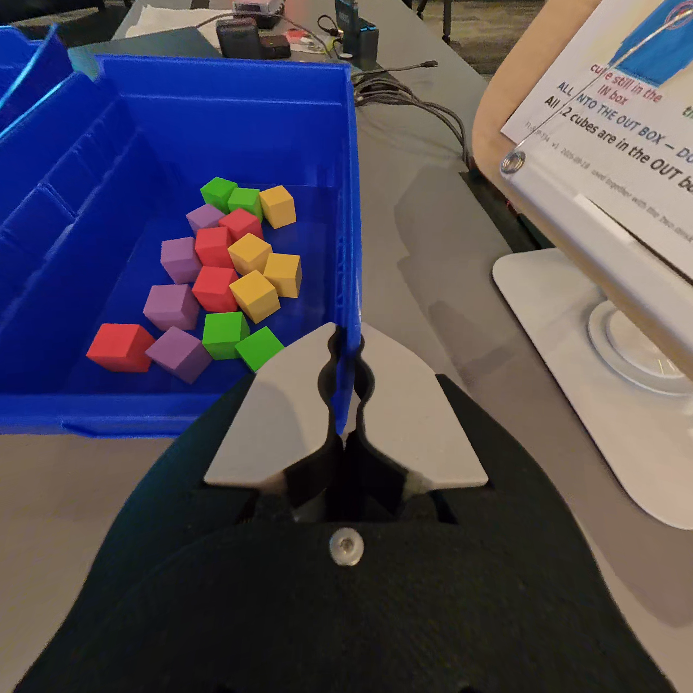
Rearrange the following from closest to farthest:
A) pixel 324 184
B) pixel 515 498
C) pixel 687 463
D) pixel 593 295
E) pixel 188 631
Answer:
pixel 188 631, pixel 515 498, pixel 687 463, pixel 593 295, pixel 324 184

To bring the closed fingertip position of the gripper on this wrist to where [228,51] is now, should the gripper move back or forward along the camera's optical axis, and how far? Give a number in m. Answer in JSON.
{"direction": "forward", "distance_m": 0.405}

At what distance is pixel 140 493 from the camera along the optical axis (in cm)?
6.1

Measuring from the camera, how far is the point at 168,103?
0.862ft

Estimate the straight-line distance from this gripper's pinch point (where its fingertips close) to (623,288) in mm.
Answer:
120

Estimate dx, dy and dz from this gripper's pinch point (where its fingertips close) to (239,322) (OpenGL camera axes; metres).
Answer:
(-0.075, 0.009, -0.058)

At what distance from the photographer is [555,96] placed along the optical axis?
0.16 meters

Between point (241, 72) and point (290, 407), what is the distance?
1.027ft

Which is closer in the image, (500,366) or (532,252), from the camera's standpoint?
(500,366)

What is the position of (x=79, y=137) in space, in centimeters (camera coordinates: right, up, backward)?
(-19.9, 15.6, -21.7)

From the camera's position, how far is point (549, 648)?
0.04 meters

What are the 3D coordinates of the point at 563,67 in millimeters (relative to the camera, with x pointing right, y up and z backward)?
(116, 148, -155)

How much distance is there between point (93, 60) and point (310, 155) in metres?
0.58

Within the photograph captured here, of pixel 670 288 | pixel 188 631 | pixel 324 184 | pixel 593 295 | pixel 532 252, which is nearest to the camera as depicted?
pixel 188 631

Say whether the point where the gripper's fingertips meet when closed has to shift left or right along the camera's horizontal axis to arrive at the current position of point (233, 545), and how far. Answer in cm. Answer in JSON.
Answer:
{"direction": "left", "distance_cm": 1.9}

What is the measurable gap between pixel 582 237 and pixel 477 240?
0.575ft

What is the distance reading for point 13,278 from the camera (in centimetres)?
17.2

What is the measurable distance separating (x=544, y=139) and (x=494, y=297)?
0.12 metres

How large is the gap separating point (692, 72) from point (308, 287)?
0.23 m

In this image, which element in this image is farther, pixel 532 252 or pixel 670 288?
pixel 532 252

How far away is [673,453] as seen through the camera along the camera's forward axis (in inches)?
7.46

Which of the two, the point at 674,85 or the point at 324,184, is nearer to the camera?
the point at 674,85

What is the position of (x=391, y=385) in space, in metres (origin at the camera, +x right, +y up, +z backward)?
(0.014, -0.012, -0.091)

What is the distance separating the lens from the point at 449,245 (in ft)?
0.95

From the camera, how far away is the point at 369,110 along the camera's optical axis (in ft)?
1.42

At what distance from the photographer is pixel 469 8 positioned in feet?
11.26

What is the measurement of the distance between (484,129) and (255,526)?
9.77 inches
